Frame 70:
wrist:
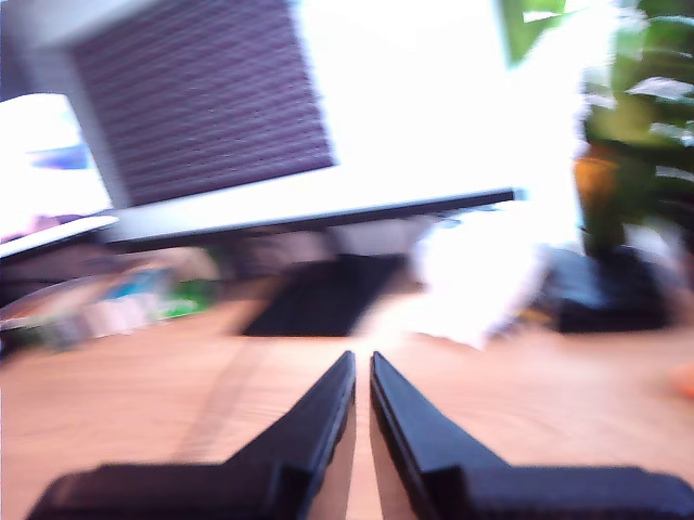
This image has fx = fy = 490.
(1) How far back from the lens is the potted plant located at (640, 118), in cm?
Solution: Estimated at 34.4 cm.
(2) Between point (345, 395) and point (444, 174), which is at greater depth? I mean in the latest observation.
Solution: Point (444, 174).
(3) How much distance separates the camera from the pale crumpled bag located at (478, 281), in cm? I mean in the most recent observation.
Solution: Estimated at 47.2 cm.
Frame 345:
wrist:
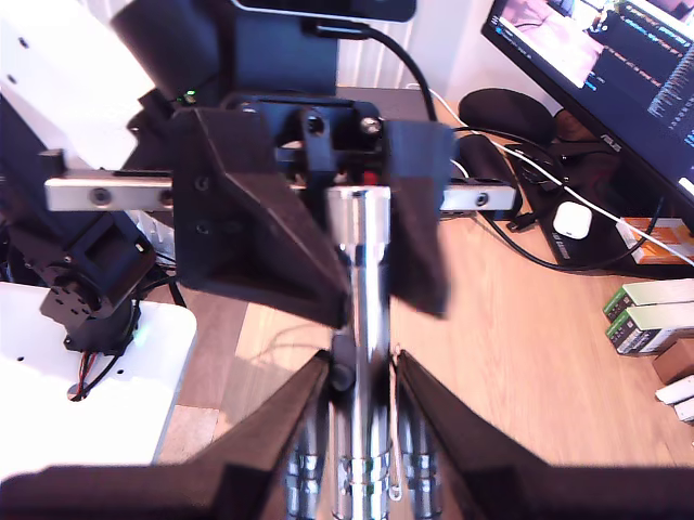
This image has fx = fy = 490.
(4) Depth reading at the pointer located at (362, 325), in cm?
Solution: Looks like 12.0 cm.
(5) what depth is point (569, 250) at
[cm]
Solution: Close to 66.5 cm.
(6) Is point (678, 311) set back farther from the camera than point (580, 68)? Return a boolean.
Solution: False
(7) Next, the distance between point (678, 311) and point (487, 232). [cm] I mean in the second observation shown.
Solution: Looks like 24.2 cm.
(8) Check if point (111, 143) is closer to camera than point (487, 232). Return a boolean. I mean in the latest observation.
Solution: True
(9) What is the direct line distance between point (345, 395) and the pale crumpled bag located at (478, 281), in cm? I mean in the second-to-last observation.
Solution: 38.9 cm
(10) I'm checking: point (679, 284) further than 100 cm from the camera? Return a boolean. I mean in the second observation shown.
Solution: False
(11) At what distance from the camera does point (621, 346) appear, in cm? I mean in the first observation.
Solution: I'd estimate 39.0 cm.
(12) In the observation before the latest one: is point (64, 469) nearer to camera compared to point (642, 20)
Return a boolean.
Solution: False
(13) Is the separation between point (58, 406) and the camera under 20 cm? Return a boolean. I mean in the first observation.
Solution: False
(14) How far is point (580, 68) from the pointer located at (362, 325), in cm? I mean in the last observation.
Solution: roughly 68.4 cm
